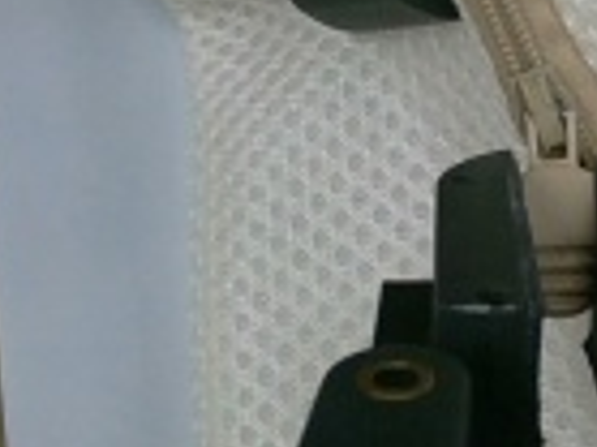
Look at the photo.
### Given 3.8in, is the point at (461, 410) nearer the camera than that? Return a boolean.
true

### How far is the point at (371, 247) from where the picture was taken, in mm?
135mm.

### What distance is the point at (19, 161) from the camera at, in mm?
Its depth is about 173mm.

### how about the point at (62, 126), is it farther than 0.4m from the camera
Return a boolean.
false

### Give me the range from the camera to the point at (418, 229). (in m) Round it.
Looks like 0.13m.

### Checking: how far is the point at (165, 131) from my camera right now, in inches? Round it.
7in from the camera.

